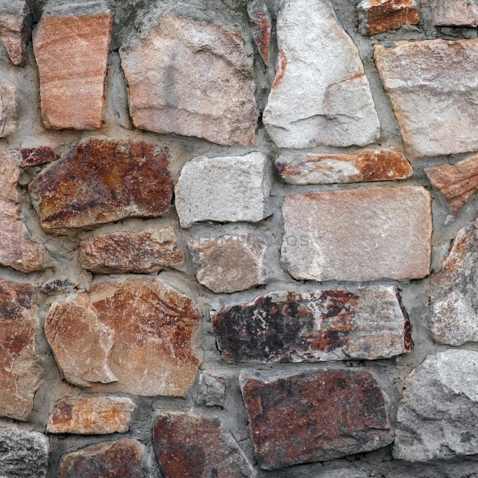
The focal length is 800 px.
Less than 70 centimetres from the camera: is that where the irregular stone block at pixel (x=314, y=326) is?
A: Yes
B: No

B: No

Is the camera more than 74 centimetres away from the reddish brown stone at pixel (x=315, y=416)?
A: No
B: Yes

B: Yes

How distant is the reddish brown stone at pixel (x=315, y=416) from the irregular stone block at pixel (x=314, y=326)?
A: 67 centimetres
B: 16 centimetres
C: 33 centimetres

B: 16 centimetres

